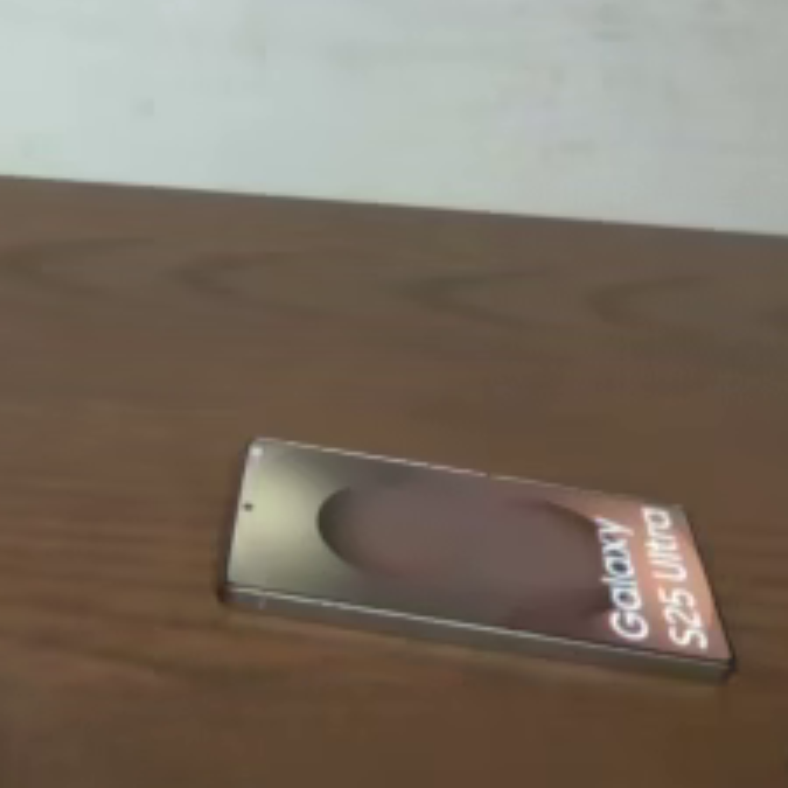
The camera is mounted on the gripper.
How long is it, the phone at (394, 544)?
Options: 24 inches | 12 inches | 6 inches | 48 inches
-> 6 inches
